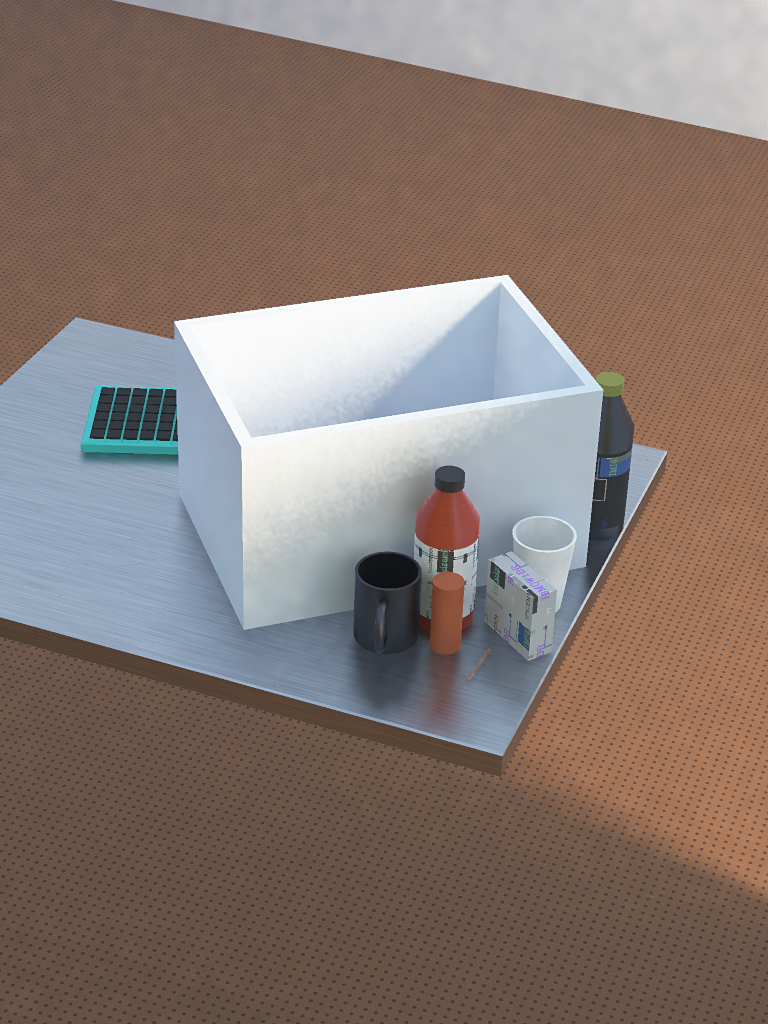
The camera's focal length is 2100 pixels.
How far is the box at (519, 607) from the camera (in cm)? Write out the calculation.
Real span ≈ 9.0 cm
Edge pixels: (517, 650), (523, 561)
Apparent span = √((523 - 517)² + (650 - 561)²) = 89 px
Depth = focal length · real span / apparent span = 2100 · 9.0 / 89 = 212.4 cm
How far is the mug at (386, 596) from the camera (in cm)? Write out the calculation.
Real span ≈ 10.2 cm
Edge pixels: (384, 653), (389, 552)
Apparent span = √((389 - 384)² + (653 - 552)²) = 101 px
Depth = focal length · real span / apparent span = 2100 · 10.2 / 101 = 212.1 cm
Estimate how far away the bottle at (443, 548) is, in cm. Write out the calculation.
Real span ≈ 6.3 cm
Edge pixels: (414, 547), (477, 550)
Apparent span = √((477 - 414)² + (550 - 547)²) = 63 px
Depth = focal length · real span / apparent span = 2100 · 6.3 / 63 = 210.0 cm
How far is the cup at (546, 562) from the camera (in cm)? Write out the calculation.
Real span ≈ 5.3 cm
Edge pixels: (518, 556), (568, 568)
Apparent span = √((568 - 518)² + (568 - 556)²) = 51 px
Depth = focal length · real span / apparent span = 2100 · 5.3 / 51 = 218.2 cm
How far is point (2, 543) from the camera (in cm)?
225.9
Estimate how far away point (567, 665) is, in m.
3.224
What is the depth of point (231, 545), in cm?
213.5
